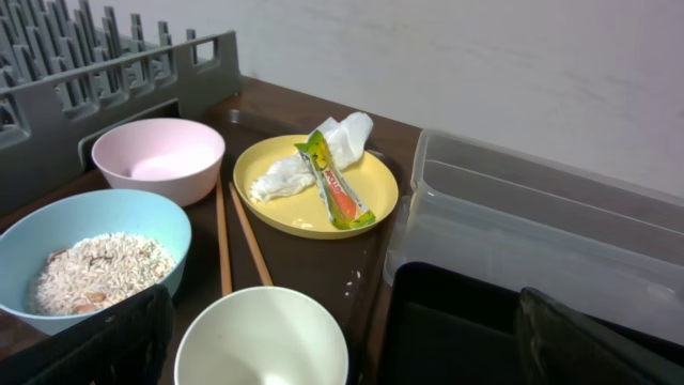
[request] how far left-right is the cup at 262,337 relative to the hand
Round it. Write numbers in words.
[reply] Left: five centimetres
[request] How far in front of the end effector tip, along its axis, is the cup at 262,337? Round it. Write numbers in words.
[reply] Eight centimetres
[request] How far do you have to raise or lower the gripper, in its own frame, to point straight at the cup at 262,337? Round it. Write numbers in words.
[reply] Down: ten centimetres
